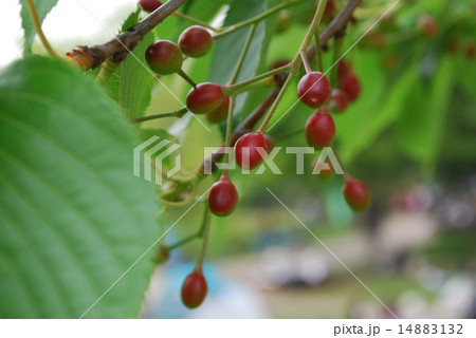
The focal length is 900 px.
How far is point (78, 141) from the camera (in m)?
0.173
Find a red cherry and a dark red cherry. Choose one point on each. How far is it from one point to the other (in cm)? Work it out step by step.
Red cherry: pixel (204, 98), depth ≈ 25.0 cm
Dark red cherry: pixel (222, 198), depth ≈ 25.7 cm
Offset across the image ≈ 2.8 cm
Depth offset = 25.7 - 25.0 = 0.7 cm
Straight-line distance = √(offset across the image² + depth offset²) = √(2.8² + 0.7²) = 2.9 cm
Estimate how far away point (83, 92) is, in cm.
17.8
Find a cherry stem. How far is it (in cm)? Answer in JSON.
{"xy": [229, 133], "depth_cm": 25.5}
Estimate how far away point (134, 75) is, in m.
0.244
